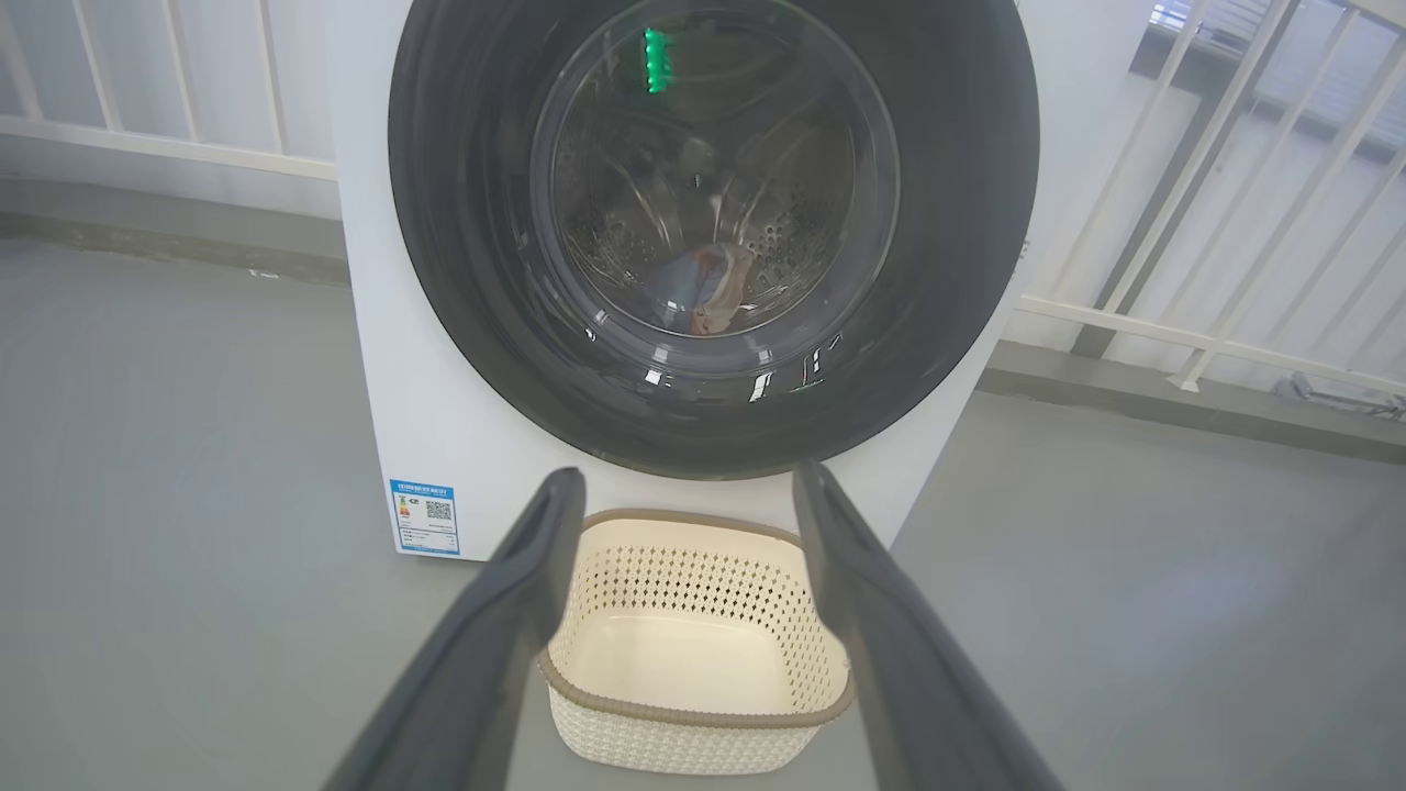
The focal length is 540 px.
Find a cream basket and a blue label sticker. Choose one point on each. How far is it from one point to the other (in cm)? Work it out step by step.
Cream basket: pixel (695, 666), depth ≈ 57.9 cm
Blue label sticker: pixel (426, 514), depth ≈ 58.0 cm
Gap in the image plane ≈ 33.5 cm
Depth gap = 58.0 - 57.9 = 0.1 cm
Total distance = sqrt(gap in the image plane^2 + depth gap^2) = sqrt(33.5^2 + 0.1^2) = 33.5 cm
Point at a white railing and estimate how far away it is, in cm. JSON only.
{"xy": [1286, 278], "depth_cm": 134.7}
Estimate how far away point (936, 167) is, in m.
0.389
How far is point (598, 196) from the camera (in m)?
0.456
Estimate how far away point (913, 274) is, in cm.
42.5
